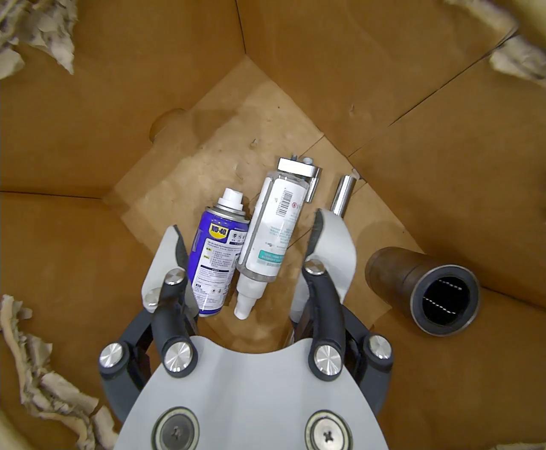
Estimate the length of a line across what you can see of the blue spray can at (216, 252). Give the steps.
Actual size ≈ 4.0 cm
Opposite edges: (192, 244), (236, 259)
Apparent size = √((236 − 192)² + (259 − 244)²) = 46 px
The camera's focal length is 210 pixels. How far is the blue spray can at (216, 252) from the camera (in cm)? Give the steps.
Distance from the camera = focal length × actual size / apparent size = 210 × 4.0 / 46 = 18.3 cm
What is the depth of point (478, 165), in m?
0.09
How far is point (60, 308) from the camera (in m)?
0.12
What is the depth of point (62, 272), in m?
0.14
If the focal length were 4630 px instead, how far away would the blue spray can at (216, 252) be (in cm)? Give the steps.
Distance from the camera = focal length × actual size / apparent size = 4630 × 4.0 / 46 = 402.6 cm
